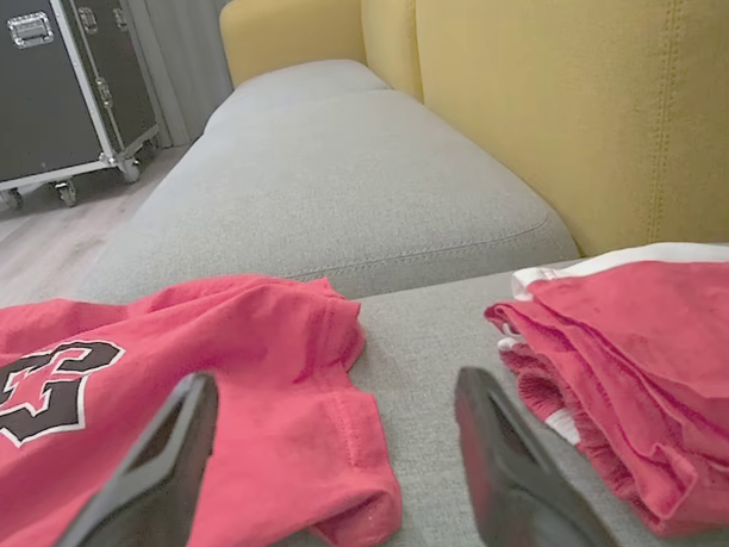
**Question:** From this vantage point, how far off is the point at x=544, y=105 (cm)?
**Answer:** 72.6 cm

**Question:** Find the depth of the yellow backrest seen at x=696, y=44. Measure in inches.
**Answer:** 19.9 in

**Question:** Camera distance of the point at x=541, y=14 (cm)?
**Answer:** 71.3 cm

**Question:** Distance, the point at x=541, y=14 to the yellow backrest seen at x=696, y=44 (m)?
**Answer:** 0.245 m

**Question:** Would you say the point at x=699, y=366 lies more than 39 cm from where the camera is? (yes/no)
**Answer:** no

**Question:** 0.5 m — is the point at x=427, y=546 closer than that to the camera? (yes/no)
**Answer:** yes

